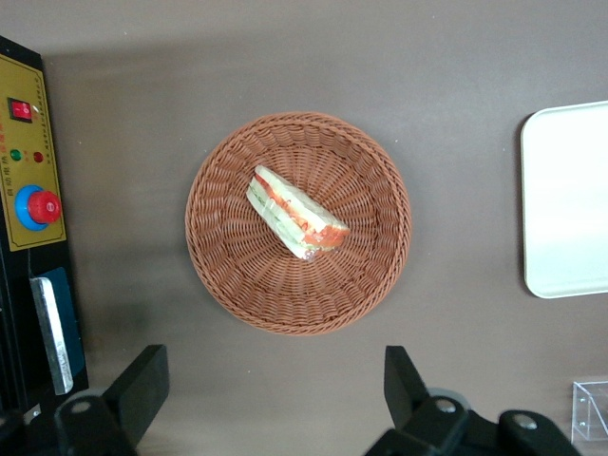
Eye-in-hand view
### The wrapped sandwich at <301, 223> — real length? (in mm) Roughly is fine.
141 millimeters

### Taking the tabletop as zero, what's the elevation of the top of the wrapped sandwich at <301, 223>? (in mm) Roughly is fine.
128 millimeters

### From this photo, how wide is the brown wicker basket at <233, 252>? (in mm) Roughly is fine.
288 millimeters

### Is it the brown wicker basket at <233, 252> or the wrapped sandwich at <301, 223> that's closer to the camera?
the wrapped sandwich

